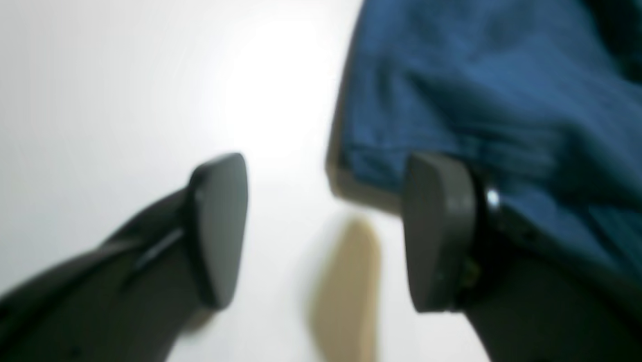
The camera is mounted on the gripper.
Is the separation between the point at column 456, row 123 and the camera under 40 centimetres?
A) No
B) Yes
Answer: B) Yes
